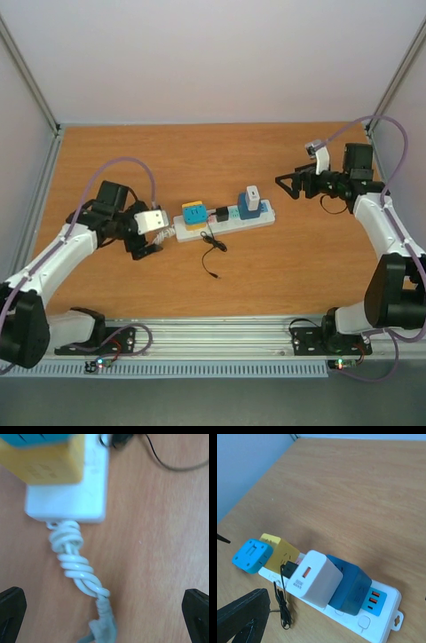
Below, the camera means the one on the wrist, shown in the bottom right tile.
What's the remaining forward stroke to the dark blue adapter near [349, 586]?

Around 9.0 cm

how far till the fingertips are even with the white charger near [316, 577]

Around 6.9 cm

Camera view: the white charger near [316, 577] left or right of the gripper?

Left

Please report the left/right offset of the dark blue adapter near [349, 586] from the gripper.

Right: 0.3 cm

